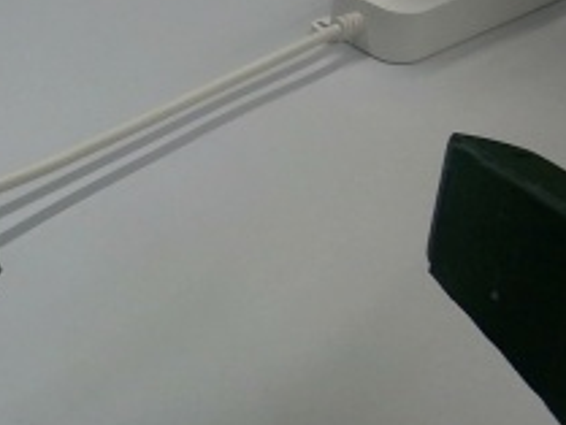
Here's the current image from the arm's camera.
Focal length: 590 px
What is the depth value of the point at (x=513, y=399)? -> roughly 20.4 centimeters
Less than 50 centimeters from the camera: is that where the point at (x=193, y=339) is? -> yes
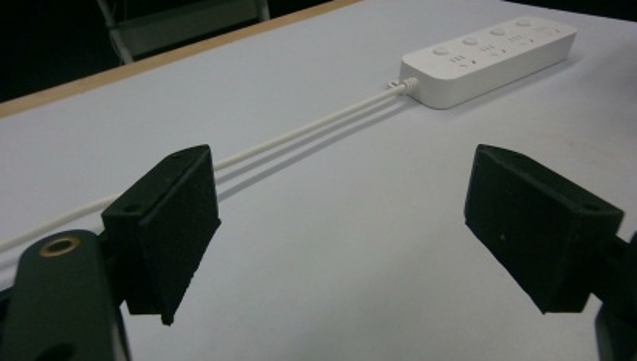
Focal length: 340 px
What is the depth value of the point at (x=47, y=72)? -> roughly 146.1 centimeters
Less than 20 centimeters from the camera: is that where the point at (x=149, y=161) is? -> no
